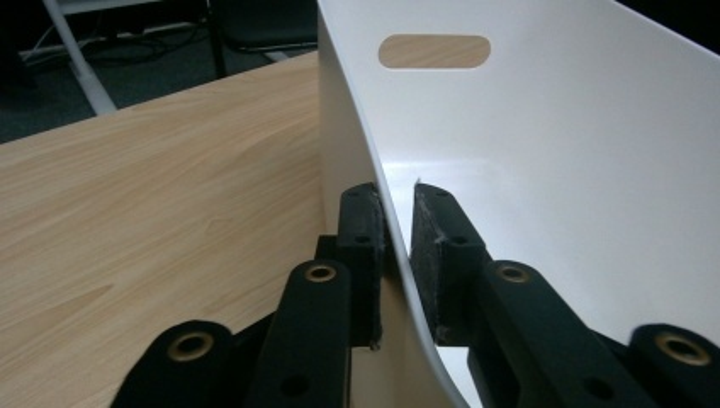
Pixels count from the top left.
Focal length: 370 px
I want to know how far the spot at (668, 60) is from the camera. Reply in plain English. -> 7.7 inches, roughly.
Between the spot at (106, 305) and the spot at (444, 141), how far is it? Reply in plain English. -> Close to 10.4 inches.
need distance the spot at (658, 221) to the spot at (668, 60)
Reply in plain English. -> That's roughly 3.5 inches.
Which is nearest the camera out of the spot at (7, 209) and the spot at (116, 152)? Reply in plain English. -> I'd say the spot at (7, 209).
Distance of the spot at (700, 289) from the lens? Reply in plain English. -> I'd estimate 7.5 inches.
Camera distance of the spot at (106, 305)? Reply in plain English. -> About 8.6 inches from the camera.
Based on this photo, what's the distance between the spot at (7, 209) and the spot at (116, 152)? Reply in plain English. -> I'd say 3.3 inches.
